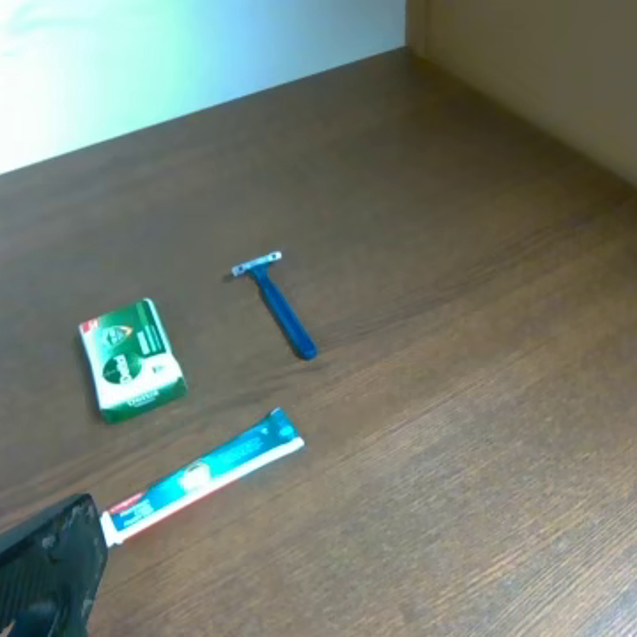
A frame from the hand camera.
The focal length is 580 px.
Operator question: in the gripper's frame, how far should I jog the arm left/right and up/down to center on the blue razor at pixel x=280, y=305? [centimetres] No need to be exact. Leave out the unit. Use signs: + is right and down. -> -8, 12
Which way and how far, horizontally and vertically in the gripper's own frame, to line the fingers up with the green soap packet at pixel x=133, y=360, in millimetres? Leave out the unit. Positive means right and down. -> -176, 126
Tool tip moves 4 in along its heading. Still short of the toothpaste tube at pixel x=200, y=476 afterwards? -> Yes
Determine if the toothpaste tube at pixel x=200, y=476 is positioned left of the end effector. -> Yes
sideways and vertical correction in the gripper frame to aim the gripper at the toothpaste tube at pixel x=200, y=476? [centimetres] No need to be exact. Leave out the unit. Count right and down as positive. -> -11, 17
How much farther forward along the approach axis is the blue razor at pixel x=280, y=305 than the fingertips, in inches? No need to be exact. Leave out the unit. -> 14
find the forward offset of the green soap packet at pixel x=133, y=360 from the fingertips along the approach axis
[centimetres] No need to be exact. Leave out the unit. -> 29
